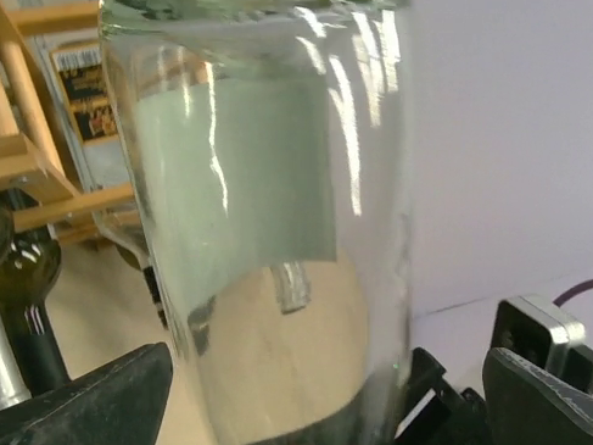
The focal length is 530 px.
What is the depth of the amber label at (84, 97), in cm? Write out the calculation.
Real size ≈ 7.1 cm
Opposite edges: (72, 43), (94, 140)
Apparent size = sqrt((94 - 72)^2 + (140 - 43)^2) = 99 px
Distance = focal length * real size / apparent size = 530 * 7.1 / 99 = 38.0 cm
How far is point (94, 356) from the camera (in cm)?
50.4
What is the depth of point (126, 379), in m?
0.117
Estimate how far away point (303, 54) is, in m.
0.138
